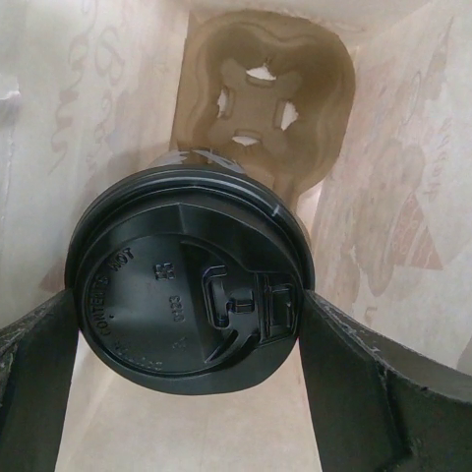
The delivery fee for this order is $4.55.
Check whether the black lidded takeout coffee at pixel x=188, y=285 measures more than 7.8 in from side to side.
no
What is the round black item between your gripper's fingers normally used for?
It covers a cup to help keep a drink hot and prevent spills.
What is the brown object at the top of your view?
a molded cardboard cup carrier
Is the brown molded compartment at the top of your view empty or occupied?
empty
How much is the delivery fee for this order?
$4.55
